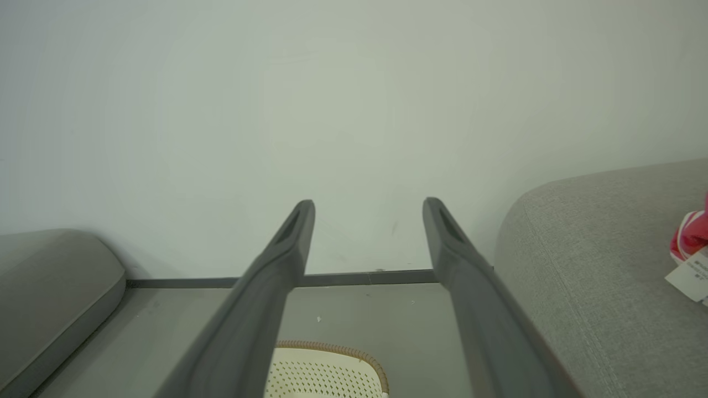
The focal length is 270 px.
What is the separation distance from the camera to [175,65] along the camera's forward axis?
56.7 centimetres

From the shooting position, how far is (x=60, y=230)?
36.58 inches

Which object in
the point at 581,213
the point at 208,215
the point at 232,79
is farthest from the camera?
the point at 208,215

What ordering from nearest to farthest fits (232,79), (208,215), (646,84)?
1. (646,84)
2. (232,79)
3. (208,215)

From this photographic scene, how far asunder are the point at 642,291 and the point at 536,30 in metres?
0.383

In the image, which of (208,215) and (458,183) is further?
(208,215)

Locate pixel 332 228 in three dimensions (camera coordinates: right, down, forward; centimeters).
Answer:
(-5.6, 7.9, 70.5)

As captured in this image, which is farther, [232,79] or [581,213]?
[232,79]

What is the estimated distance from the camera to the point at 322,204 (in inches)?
26.47

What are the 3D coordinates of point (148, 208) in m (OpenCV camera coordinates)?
(-0.623, 0.033, 0.820)

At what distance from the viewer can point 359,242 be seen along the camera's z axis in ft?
2.339

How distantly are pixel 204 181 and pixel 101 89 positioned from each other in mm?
315

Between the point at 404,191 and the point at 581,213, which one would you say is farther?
the point at 404,191

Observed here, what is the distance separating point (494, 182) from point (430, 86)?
0.230 meters

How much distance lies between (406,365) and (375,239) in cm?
28.1

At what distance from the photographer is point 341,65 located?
1.639 ft

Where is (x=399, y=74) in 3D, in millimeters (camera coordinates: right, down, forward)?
(80, -217, 486)

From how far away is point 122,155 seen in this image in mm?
730

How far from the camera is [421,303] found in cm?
69.2

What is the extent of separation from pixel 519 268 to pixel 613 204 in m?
0.129

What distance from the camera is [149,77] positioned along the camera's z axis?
1.942 ft

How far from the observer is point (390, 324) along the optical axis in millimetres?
661

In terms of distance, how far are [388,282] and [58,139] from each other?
3.362 ft
